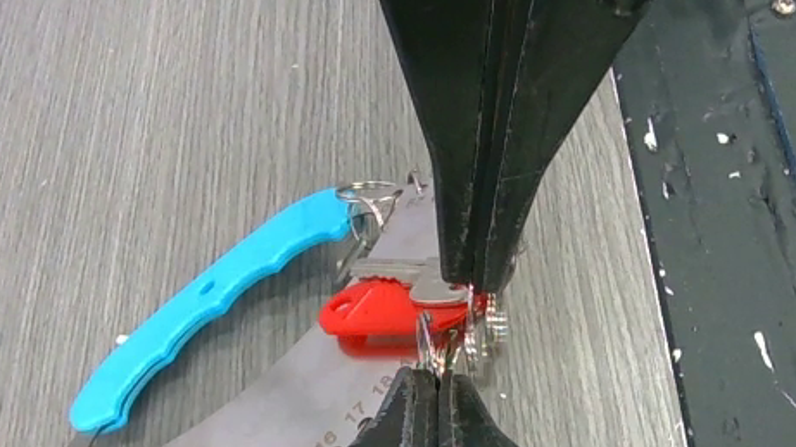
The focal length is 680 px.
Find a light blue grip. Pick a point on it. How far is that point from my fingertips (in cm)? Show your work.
Where the fingertips would meet: at (436, 387), depth ≈ 14.9 cm
Light blue grip: at (315, 221), depth ≈ 23.2 cm
Ahead = object depth - fingertip depth = 23.2 - 14.9 = 8.3 cm
Right of the fingertips ≈ -4.4 cm
Down from the fingertips ≈ -4.6 cm
Total distance = √(ahead² + right² + down²) = √(8.3² + (-4.4)² + (-4.6)²) = 10.5 cm
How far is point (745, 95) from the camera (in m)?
0.275
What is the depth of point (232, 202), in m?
0.261
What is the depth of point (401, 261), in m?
0.180
